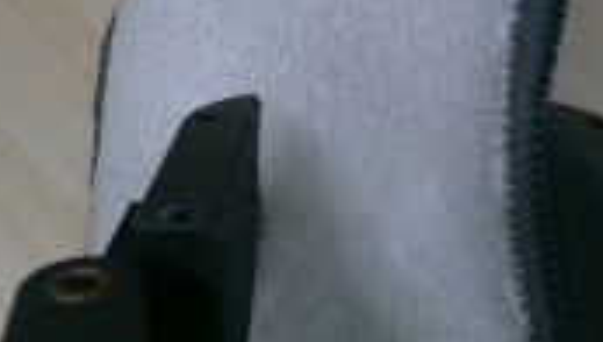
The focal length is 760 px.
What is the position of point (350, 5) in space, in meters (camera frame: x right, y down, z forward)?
(0.008, -0.027, 0.121)

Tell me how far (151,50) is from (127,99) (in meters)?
0.01

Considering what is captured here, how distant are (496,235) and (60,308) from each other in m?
0.05

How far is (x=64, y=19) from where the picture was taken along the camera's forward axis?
0.561 ft

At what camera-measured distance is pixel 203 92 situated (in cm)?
13.3

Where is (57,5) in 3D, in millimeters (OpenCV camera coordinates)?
(-56, -38, 173)

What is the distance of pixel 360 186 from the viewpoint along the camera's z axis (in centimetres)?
10.5

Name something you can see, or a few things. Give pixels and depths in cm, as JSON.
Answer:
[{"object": "insole", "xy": [350, 137], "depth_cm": 11.0}]

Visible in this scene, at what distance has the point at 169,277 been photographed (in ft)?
0.24

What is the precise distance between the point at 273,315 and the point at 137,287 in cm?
3.9

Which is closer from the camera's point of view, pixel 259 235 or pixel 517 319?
pixel 517 319

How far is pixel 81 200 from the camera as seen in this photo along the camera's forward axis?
0.15 m

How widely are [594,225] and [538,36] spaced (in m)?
0.03

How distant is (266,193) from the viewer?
115 millimetres

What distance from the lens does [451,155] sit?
9.8 centimetres

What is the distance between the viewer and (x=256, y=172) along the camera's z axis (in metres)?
0.10
